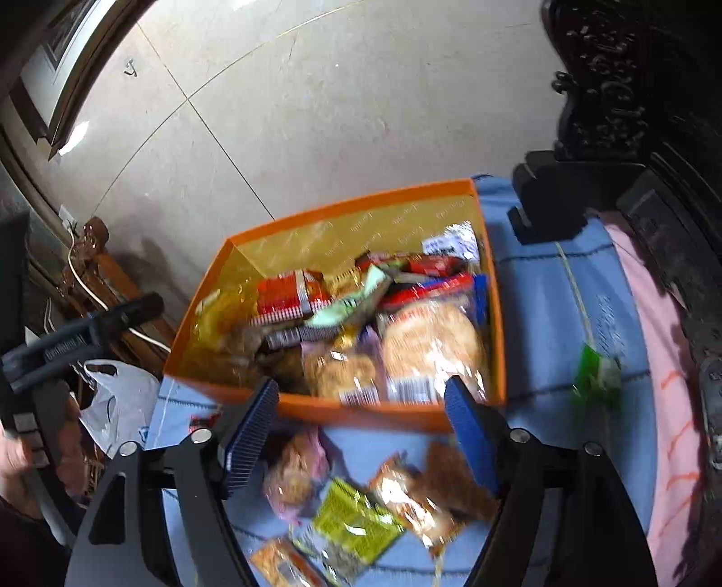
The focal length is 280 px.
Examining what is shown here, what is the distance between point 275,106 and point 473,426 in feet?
1.28

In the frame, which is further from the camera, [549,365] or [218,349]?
[218,349]

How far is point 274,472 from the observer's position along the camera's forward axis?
0.23 metres

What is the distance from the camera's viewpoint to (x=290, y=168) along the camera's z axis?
0.36 m

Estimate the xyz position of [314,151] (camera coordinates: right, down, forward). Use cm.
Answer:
(-6.6, -21.5, 34.0)

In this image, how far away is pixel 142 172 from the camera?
357 millimetres

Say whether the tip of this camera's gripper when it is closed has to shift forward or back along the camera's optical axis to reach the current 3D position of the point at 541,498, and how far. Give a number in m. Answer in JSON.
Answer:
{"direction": "back", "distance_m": 0.085}

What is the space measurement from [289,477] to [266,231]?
0.30m

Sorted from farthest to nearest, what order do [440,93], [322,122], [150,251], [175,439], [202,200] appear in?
1. [150,251]
2. [202,200]
3. [175,439]
4. [322,122]
5. [440,93]

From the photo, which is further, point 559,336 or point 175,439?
point 175,439

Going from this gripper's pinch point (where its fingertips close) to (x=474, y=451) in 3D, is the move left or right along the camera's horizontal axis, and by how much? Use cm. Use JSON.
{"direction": "right", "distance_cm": 3.5}

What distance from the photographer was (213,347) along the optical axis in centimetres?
26.0

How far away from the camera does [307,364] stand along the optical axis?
0.23 m

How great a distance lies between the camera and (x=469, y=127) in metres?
0.28

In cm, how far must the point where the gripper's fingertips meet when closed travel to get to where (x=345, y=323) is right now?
9.6

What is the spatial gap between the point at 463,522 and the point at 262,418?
0.19 meters

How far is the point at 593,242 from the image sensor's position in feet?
0.84

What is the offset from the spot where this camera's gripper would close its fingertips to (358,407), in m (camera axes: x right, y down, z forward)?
(-0.003, 0.023, 0.028)

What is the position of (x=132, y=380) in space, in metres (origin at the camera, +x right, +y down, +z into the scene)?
(-0.658, 0.212, 0.577)

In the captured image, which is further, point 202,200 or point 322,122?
point 202,200

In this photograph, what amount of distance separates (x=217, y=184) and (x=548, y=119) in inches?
20.07

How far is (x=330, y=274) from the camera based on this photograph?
396 mm

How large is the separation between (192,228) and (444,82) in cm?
52.2

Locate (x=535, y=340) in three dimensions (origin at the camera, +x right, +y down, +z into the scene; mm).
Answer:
(175, 34, 240)

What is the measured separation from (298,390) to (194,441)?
17.7 cm

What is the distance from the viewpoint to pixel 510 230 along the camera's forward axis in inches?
12.82

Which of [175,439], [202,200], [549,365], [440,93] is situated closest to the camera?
[549,365]
